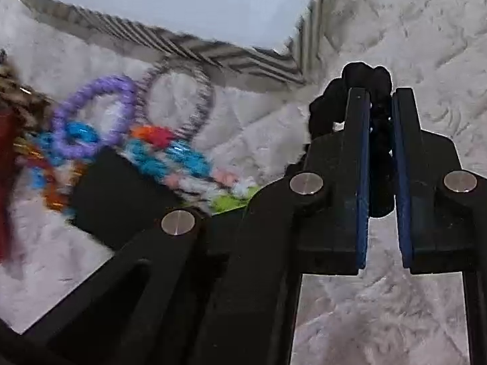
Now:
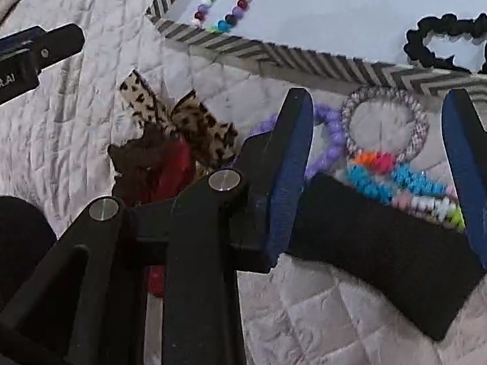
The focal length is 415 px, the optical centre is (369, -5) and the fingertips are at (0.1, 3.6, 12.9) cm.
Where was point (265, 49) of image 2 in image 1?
[92, 18]
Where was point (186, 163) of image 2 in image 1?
[6, 132]
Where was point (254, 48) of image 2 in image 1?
[85, 17]
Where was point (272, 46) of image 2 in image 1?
[98, 15]
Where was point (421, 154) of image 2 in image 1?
[203, 131]
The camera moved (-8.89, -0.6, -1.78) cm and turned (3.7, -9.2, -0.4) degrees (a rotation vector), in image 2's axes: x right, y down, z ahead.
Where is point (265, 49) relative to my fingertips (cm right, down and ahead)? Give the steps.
Match in image 1: (92, 18)
Lens distortion: too large to triangulate
Estimated depth ≈ 28.7 cm
Right of the camera ≈ -7.4 cm
Down from the camera ≈ 3.8 cm
From the fingertips = (right, down, depth) - fingertips = (-7.4, 3.8, 28.7) - (0.1, 3.6, 12.9) = (-7.5, 0.2, 15.8) cm
Between the fingers? no
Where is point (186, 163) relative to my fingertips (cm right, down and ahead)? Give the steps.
Match in image 1: (6, 132)
Lens distortion: too large to triangulate
Estimated depth ≈ 22.3 cm
Right of the camera ≈ -11.3 cm
Down from the camera ≈ 10.3 cm
From the fingertips = (right, down, depth) - fingertips = (-11.3, 10.3, 22.3) - (0.1, 3.6, 12.9) = (-11.4, 6.7, 9.4) cm
Between the fingers? no
